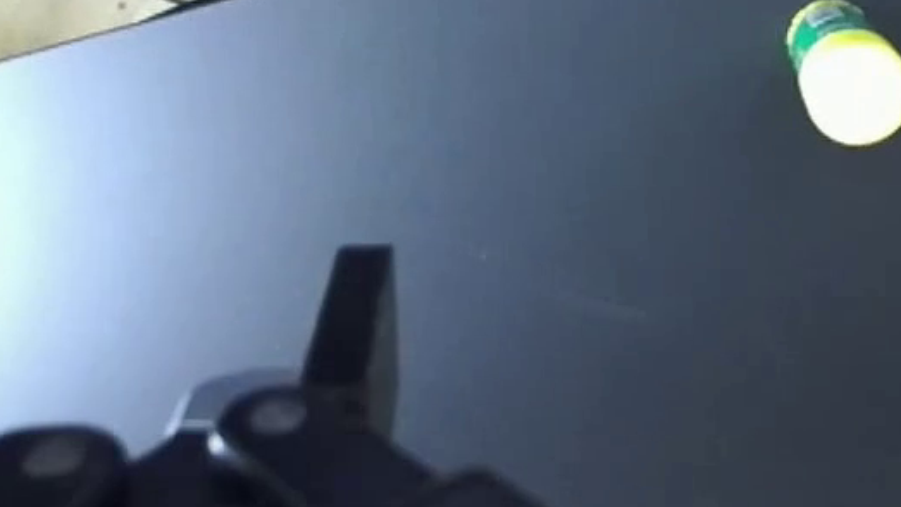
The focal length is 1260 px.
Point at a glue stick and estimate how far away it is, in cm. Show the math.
Location: (850, 75)
Endpoints: (804, 109), (886, 38)
Size in pixels = √((886 - 804)² + (109 - 38)²) = 108 px
Physical size ≈ 3.1 cm
Distance = focal length × physical size / size in pixels = 1260 × 3.1 / 108 = 36.2 cm
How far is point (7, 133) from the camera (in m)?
0.550
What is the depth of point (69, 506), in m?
0.102
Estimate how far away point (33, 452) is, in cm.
10.6
